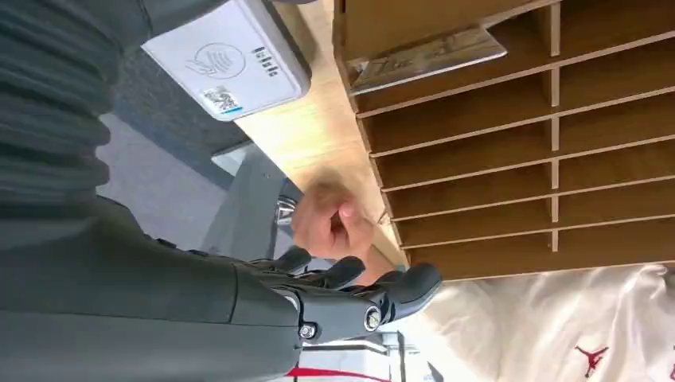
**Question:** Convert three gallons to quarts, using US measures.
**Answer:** 12 quarts

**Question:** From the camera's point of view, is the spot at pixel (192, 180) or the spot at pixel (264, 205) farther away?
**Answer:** spot at pixel (192, 180)

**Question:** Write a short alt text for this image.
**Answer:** Robotic hand beside a brown compartmented organizer

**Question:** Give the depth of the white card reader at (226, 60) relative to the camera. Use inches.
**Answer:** 8.8

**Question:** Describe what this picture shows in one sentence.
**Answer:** A dark robotic hand reaches across the view near a person's hand, with a brown compartmented organizer, a white device bearing a contactless-style symbol, and white fabric with a red logo around them.

